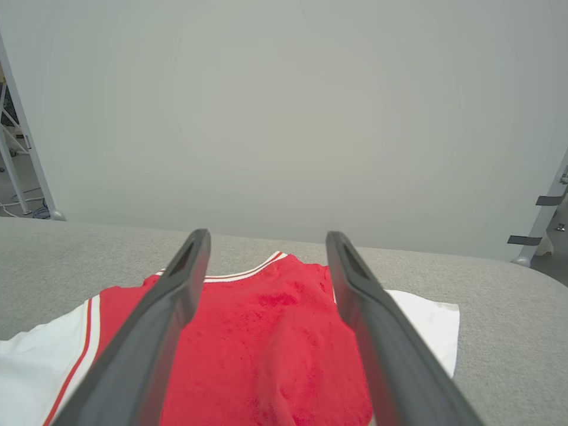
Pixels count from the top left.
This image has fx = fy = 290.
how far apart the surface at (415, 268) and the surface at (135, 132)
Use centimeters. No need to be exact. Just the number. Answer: 61
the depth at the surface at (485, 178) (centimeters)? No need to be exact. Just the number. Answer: 60
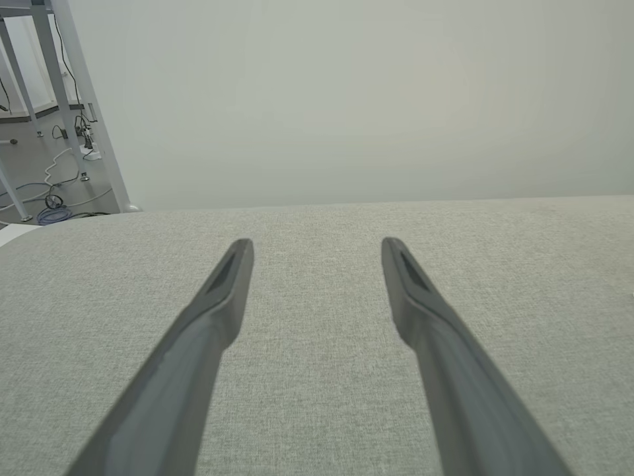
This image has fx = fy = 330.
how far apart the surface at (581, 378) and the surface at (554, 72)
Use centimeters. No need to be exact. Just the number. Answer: 59
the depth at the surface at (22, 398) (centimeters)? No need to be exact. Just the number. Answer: 20
